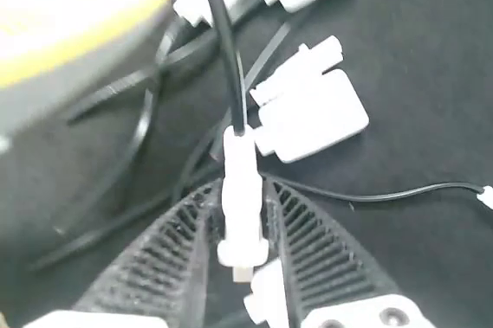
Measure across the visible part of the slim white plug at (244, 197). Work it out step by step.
True size: about 1.3 cm
Edge pixels: (222, 197), (262, 197)
Apparent size = 262 - 222 = 40 px
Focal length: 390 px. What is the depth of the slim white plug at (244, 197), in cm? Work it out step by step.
Distance from the camera = focal length * true size / apparent size = 390 * 1.3 / 40 = 12.7 cm
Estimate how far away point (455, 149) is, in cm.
21.2
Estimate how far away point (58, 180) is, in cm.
20.9
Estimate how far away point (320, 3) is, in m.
0.226
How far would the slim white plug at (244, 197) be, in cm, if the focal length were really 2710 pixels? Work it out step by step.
Distance from the camera = focal length * true size / apparent size = 2710 * 1.3 / 40 = 88.1 cm
